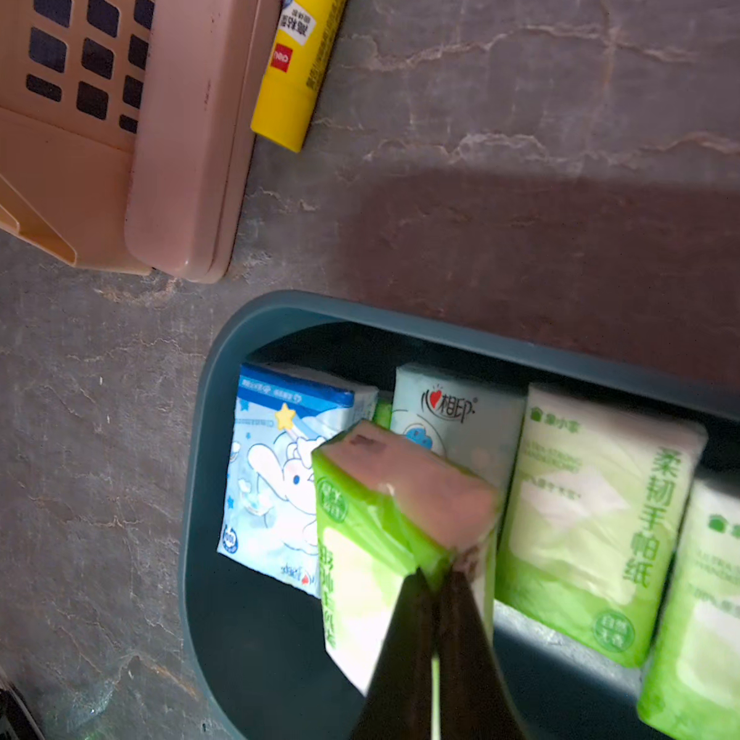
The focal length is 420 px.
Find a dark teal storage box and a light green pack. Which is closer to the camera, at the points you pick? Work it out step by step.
Dark teal storage box: pixel (269, 676), depth ~ 17.8 cm
Light green pack: pixel (607, 464), depth ~ 12.8 cm
Depths: 12.8 < 17.8
Closer to the camera: light green pack
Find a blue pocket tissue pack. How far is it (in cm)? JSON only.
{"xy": [294, 404], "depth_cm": 15.1}
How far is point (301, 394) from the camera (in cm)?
15.0
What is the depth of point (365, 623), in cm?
11.2
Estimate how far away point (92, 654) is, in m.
0.34
